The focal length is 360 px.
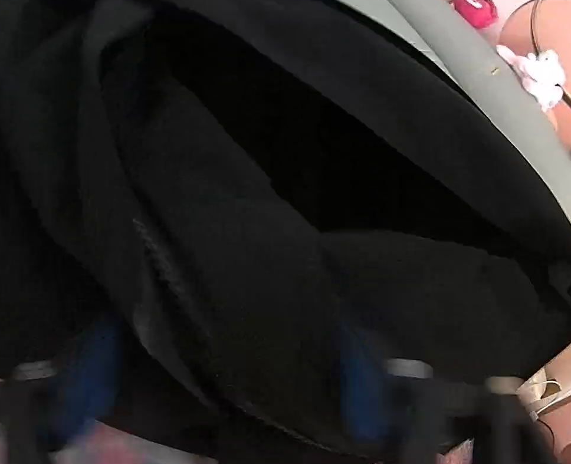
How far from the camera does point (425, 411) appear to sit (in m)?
0.06

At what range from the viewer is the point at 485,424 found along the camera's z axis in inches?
2.33

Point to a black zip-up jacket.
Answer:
[227, 166]

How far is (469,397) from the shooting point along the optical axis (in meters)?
0.07

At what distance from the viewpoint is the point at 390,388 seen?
7.1 centimetres

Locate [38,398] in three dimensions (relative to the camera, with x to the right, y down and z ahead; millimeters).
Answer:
(-48, 35, 55)

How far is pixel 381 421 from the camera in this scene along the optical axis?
7.0cm

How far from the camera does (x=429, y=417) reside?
0.201ft

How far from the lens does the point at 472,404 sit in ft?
0.21

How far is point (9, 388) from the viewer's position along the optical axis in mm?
54
